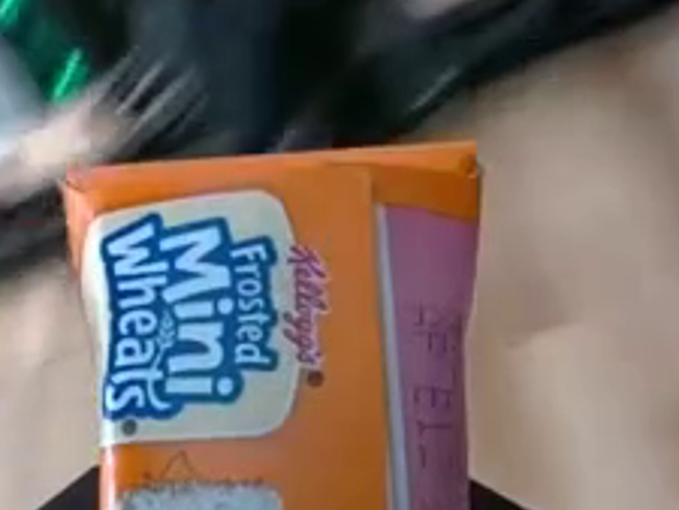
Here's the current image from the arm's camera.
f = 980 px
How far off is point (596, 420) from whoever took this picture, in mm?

485

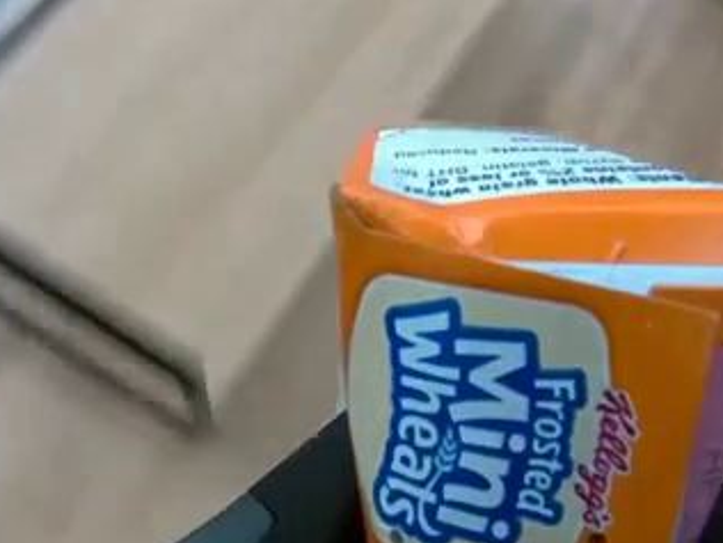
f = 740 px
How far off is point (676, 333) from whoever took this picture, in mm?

52

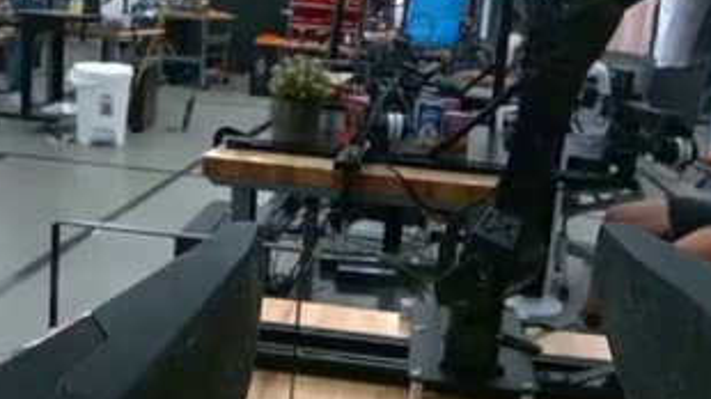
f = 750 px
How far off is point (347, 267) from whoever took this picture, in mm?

2912

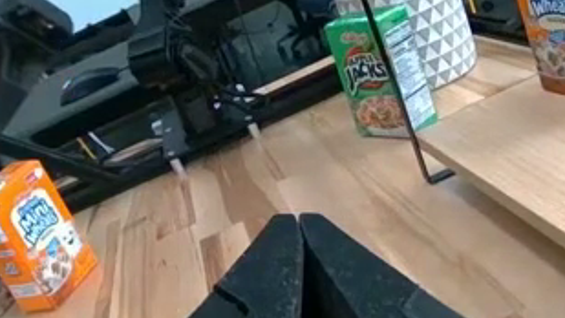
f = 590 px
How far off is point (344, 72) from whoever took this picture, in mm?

607

